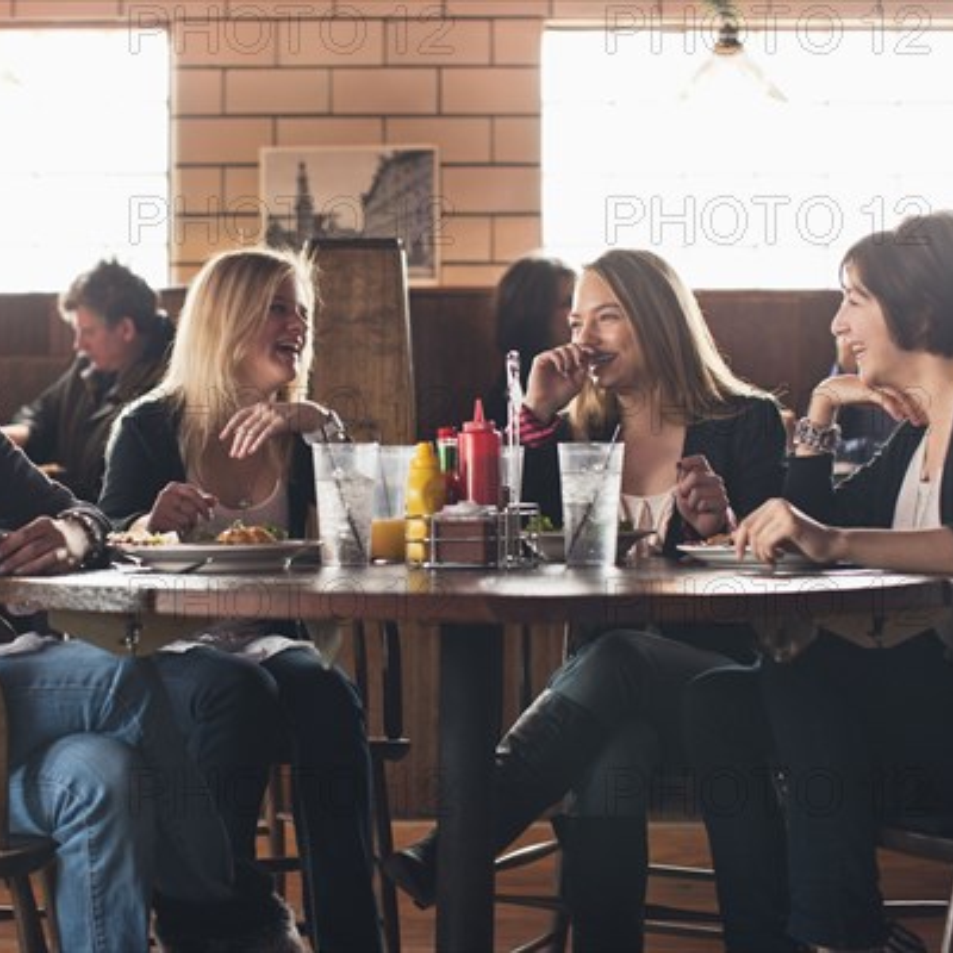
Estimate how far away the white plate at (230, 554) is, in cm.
239.8
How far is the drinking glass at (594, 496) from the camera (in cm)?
242.8
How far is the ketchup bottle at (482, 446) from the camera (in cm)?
257.8
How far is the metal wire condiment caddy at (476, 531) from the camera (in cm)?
240.8
